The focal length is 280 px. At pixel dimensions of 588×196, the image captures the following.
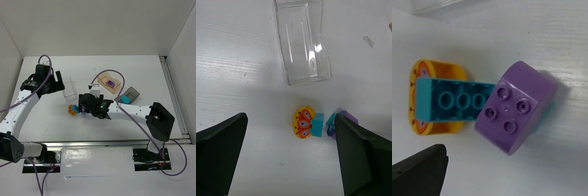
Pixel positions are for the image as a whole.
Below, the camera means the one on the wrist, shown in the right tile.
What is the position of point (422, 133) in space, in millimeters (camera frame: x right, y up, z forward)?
(-54, -29, 239)

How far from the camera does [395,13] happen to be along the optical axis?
0.976 ft

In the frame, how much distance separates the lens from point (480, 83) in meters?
0.23

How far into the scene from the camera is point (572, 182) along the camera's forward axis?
0.23 metres

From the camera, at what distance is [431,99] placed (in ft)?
0.68

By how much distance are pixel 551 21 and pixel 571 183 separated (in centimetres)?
13.8

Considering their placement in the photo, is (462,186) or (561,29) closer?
(561,29)

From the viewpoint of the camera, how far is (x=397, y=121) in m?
0.30

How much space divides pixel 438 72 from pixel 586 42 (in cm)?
12.2

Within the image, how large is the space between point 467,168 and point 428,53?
0.375 ft

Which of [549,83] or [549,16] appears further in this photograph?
[549,16]

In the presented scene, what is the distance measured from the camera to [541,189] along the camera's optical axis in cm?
23.6

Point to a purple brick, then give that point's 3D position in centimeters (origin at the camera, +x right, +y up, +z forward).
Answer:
(515, 106), at (1.7, -0.5, 18.3)

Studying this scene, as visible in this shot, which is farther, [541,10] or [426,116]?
[541,10]

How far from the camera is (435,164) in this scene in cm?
13.9

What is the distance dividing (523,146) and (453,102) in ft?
0.24

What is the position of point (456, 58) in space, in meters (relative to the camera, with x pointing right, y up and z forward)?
(-0.030, 0.036, 0.270)

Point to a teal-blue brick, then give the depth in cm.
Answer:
(450, 101), 21.9 cm

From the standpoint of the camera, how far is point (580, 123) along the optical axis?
22.4 centimetres

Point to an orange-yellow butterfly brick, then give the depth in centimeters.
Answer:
(447, 71), 24.8 centimeters
